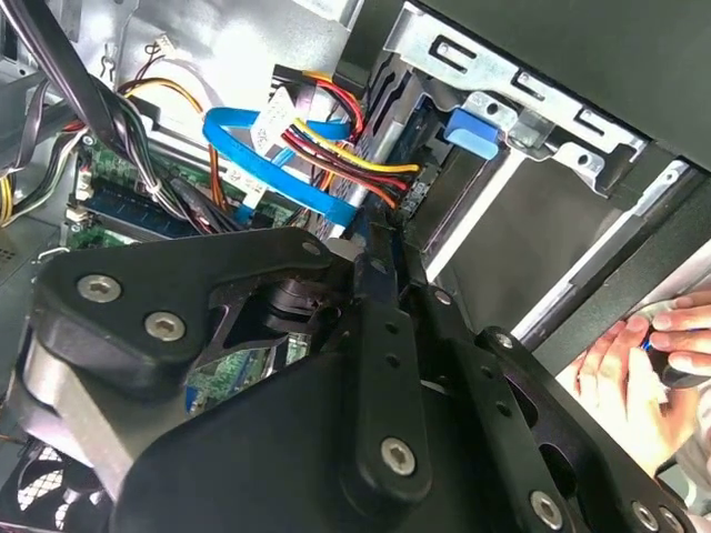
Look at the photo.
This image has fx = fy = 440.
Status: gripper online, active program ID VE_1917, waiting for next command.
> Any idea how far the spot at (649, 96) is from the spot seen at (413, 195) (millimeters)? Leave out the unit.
69
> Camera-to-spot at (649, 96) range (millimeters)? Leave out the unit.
115
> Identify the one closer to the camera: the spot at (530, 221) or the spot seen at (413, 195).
spot seen at (413, 195)
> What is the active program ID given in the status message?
VE_1917
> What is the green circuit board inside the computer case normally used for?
It holds and connects the computer's electronic components.
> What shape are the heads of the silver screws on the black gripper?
The screw heads are round.
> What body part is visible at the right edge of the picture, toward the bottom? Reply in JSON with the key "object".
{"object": "a person's hands"}
